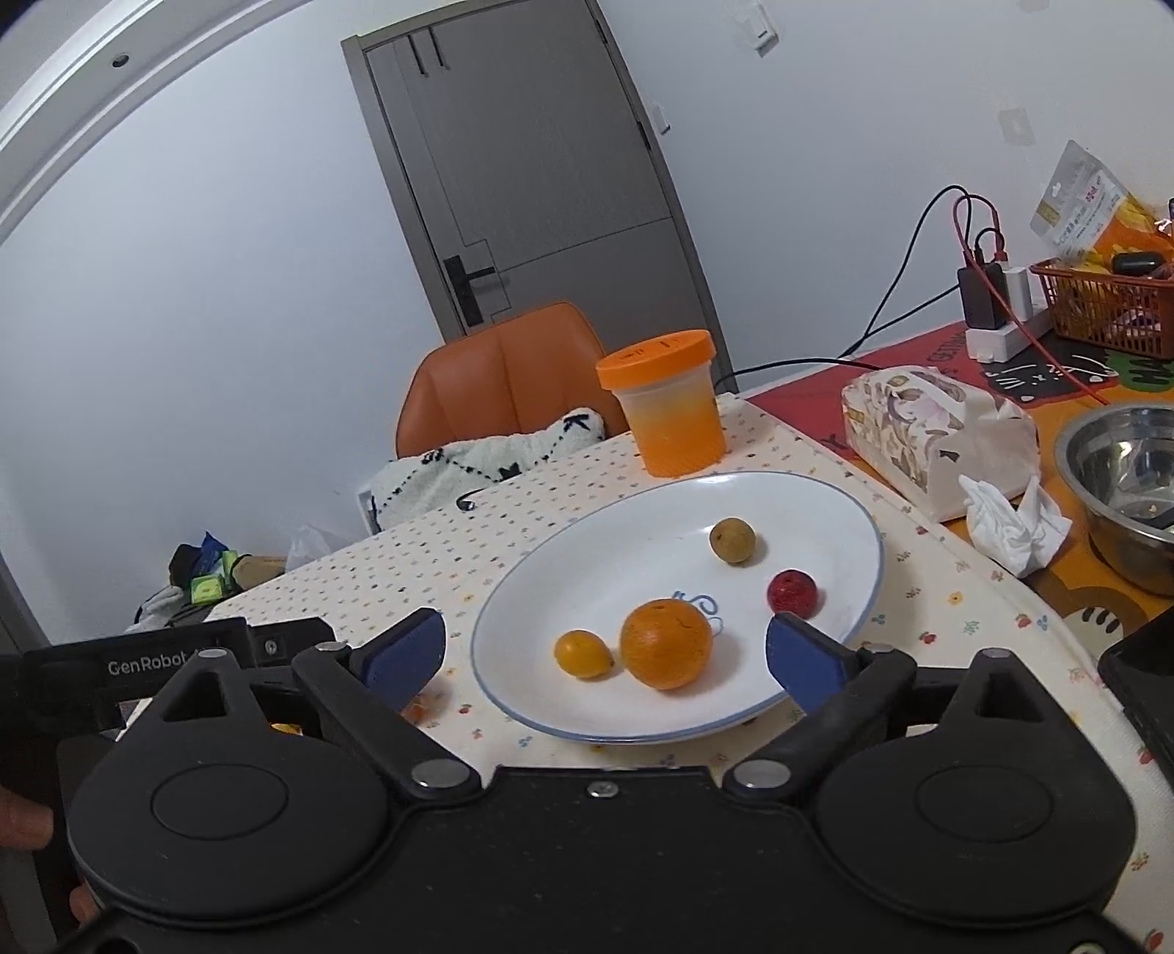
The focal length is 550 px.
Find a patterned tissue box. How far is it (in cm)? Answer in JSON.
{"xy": [932, 434], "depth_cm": 25.3}
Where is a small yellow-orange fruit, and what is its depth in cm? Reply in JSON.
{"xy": [582, 652], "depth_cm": 24.4}
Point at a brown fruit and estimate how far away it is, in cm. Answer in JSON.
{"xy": [731, 539], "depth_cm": 28.7}
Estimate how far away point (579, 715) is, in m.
0.228
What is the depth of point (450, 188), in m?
1.487
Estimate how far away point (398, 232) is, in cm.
151.2
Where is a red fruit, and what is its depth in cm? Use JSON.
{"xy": [791, 591], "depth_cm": 23.5}
